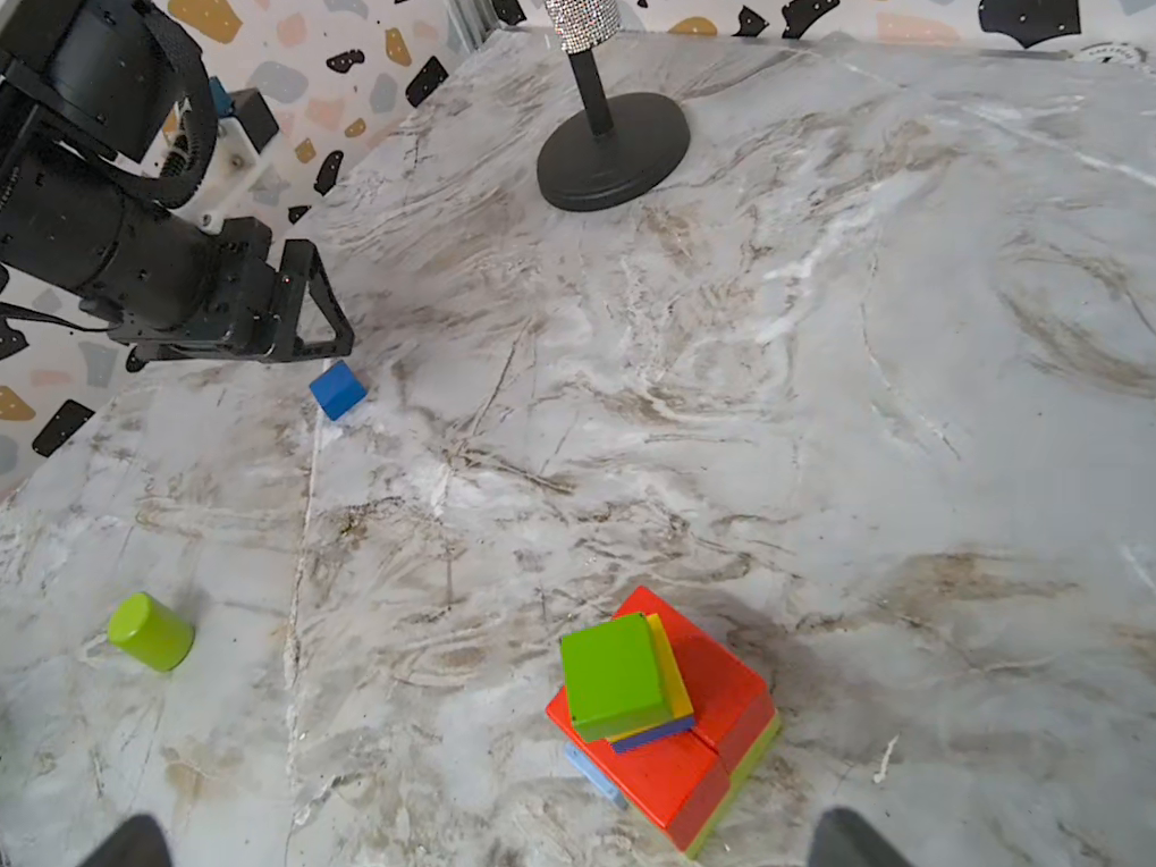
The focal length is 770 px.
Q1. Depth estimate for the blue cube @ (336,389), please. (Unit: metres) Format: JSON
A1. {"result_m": 0.515}

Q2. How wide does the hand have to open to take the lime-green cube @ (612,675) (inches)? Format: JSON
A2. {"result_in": 1.2}

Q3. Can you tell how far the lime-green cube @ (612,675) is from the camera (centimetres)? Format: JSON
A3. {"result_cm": 24.0}

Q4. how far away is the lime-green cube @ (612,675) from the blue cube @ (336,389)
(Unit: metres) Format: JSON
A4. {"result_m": 0.323}

